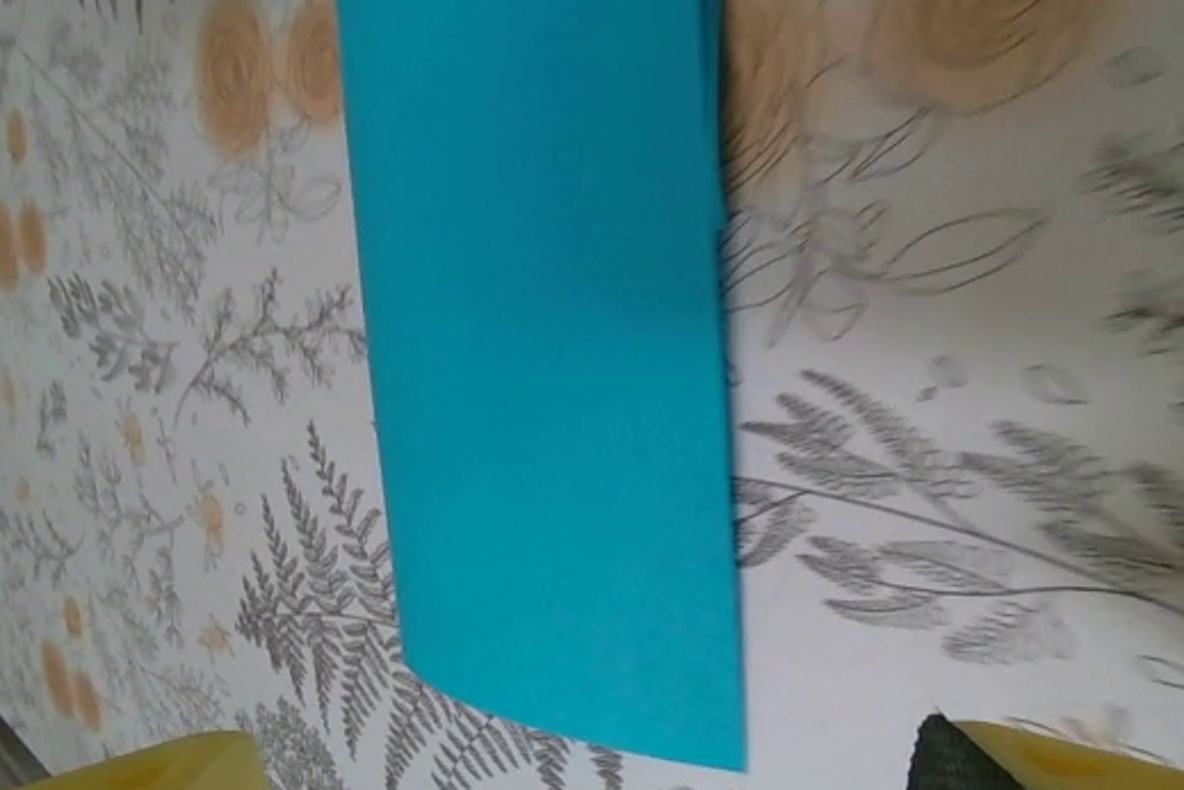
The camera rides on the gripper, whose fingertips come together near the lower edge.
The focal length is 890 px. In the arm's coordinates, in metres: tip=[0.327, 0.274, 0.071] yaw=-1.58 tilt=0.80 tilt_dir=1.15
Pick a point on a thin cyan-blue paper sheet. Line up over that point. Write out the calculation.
Thin cyan-blue paper sheet: pixel (528, 26)
Spot straight below the gripper: (850, 616)
Gap right in the picture ≈ -0.060 m
Gap up in the picture ≈ 0.095 m
Picture right, in the arm's axes = (cos(yaw), sin(yaw)) = (cos(-1.58), sin(-1.58)) = (-0.009, -1.000)
Picture up, in the arm's axes = (-sin(yaw), cos(yaw)) = (1.000, -0.009)
Move = gap right * picture right + gap up * picture up = -0.060 * (-0.009, -1.000) + 0.095 * (1.000, -0.009) = (0.096, 0.059) m
Goal = tip + move = (0.327, 0.274) + (0.096, 0.059) = (0.423, 0.333) m
Length of the move = sqrt(0.096^2 + 0.059^2) = 0.113 m
Already lined up (within 0.02 m)? 0.113 >= 0.02, so no
